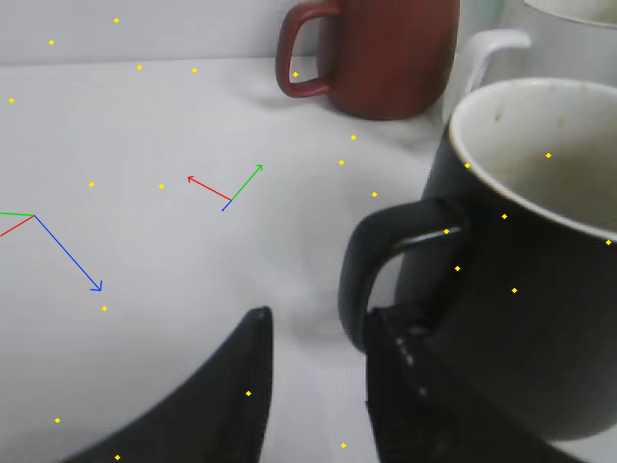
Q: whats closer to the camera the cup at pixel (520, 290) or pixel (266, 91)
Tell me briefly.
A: It's the cup at pixel (520, 290).
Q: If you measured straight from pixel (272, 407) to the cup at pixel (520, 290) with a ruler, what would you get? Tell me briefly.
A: Roughly 9.0 cm.
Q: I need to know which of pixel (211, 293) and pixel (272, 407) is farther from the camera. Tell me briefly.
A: pixel (211, 293)
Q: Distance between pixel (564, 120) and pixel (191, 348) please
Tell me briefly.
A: roughly 15.9 cm
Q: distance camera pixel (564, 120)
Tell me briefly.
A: Roughly 17.1 cm.
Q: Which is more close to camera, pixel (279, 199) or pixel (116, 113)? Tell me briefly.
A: Pixel (279, 199) is closest.
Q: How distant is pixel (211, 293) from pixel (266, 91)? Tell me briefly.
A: About 18.1 cm.
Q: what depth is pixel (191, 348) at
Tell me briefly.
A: I'd estimate 17.8 cm.
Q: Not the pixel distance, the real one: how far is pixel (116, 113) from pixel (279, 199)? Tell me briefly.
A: Approximately 13.8 cm.
